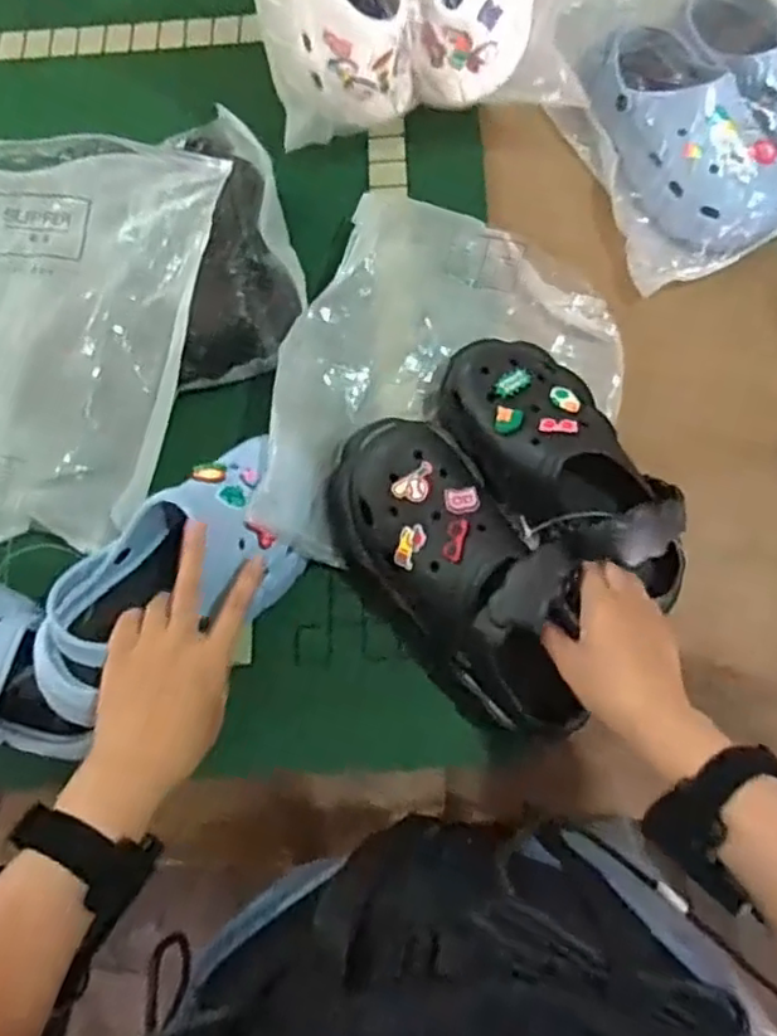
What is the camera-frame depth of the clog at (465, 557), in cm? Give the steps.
Edges: (344, 444), (585, 720)
Physical size across the line of sight ≈ 28.0 cm
Size in pixels = √((585 − 344)² + (720 − 444)²) = 366 px
Focal length ≈ 780 px
Depth = focal length × physical size / size in pixels = 780 × 28.0 / 366 = 59.7 cm
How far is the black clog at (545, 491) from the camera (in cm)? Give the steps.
Edges: (458, 350), (677, 598)
Physical size across the line of sight ≈ 26.8 cm
Size in pixels = √((677 − 458)² + (598 − 350)²) = 331 px
Depth = focal length × physical size / size in pixels = 780 × 26.8 / 331 = 63.2 cm
